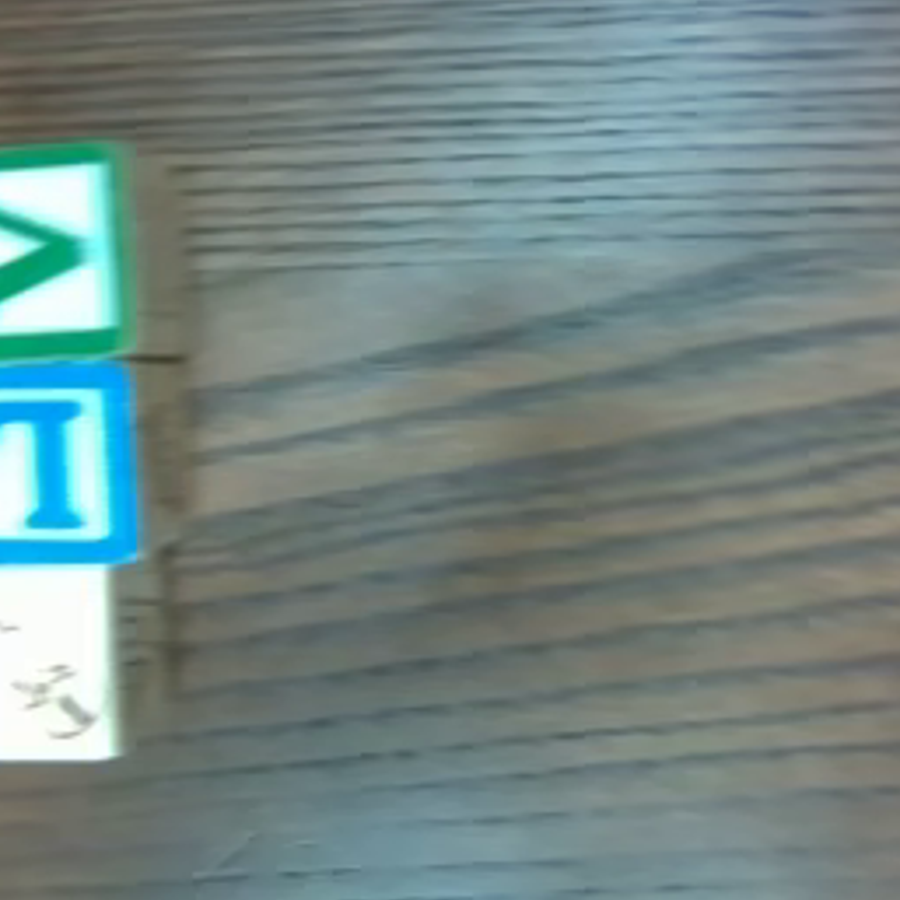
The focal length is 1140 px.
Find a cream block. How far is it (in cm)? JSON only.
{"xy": [19, 663], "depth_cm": 17.2}
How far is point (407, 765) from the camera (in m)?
0.20
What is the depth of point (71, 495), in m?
0.17
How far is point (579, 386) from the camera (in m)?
0.18
